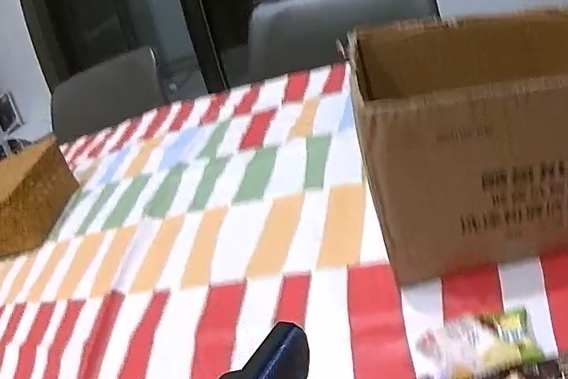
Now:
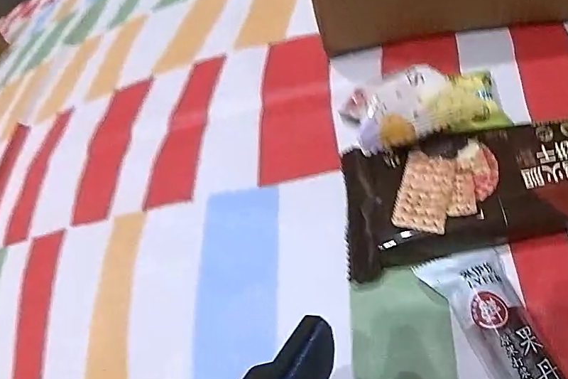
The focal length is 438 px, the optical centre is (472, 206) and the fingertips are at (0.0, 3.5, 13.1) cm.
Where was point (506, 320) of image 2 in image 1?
out of view
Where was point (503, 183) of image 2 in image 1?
out of view
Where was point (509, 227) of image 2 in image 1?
out of view
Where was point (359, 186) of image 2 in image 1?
out of view
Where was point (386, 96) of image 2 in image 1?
[453, 353]
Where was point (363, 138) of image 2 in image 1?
out of view
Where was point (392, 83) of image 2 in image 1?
[457, 342]
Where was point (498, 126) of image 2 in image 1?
[532, 359]
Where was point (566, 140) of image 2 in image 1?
out of view
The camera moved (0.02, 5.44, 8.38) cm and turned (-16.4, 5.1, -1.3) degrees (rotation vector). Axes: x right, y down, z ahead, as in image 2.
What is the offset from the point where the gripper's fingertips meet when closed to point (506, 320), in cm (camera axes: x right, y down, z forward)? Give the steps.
Same point in image 1: out of view, so can't triangulate
Depth ≈ 14.2 cm
Right of the camera = (x - centre x) · depth / focal length = (506 - 472) · 14.2 / 438 = 1.1 cm
Down from the camera = (y - centre y) · depth / focal length = (320 - 206) · 14.2 / 438 = 3.7 cm
Offset = (right, down, depth) - fingertips = (1.1, 3.7, 14.2) - (0.0, 3.5, 13.1) = (1.1, 0.2, 1.1) cm
Between the fingers? maybe
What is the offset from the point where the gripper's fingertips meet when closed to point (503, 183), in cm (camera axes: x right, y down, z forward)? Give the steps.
Same point in image 1: out of view, so can't triangulate
Depth ≈ 17.3 cm
Right of the camera = (x - centre x) · depth / focal length = (503 - 472) · 17.3 / 438 = 1.2 cm
Down from the camera = (y - centre y) · depth / focal length = (183 - 206) · 17.3 / 438 = -0.9 cm
Offset = (right, down, depth) - fingertips = (1.2, -0.9, 17.3) - (0.0, 3.5, 13.1) = (1.2, -4.4, 4.2) cm
Between the fingers? no
